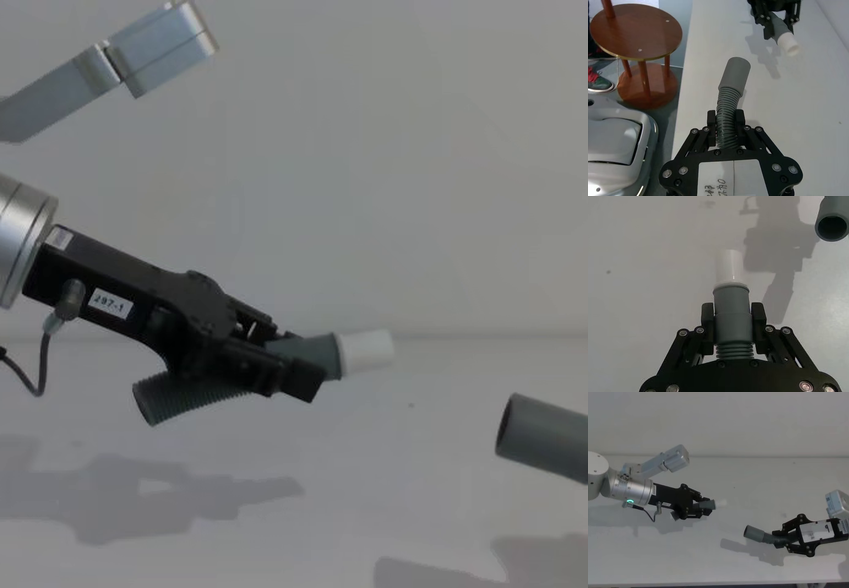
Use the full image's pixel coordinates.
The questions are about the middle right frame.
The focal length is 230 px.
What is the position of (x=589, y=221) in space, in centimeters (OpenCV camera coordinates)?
(-22.0, -12.3, 39.1)

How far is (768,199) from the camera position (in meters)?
0.382

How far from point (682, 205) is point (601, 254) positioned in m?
0.161

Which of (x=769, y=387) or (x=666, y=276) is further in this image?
(x=666, y=276)

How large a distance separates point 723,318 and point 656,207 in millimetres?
332

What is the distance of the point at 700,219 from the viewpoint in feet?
1.269

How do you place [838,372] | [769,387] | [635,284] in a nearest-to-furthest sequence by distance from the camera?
[769,387]
[838,372]
[635,284]

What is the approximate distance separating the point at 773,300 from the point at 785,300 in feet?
0.048

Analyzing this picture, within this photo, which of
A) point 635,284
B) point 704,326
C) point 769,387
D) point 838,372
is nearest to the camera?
point 769,387

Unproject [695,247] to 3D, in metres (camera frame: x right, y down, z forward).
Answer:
(-0.035, -0.072, 0.359)

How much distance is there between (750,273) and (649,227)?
0.193 m

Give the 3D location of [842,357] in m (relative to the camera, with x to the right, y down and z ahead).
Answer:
(0.134, 0.068, 0.245)

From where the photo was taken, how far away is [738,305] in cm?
15.3

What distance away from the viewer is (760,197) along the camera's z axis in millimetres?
389

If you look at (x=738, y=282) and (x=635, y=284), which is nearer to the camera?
(x=738, y=282)

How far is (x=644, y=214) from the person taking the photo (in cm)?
40.2

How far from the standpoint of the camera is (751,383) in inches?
4.11

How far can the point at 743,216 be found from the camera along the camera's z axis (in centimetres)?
37.3

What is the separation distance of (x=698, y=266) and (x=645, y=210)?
0.163m

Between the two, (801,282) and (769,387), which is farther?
(801,282)

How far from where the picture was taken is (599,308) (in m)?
0.306

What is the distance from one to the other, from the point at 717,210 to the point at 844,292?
0.240m

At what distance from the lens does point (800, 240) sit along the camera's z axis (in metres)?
0.331
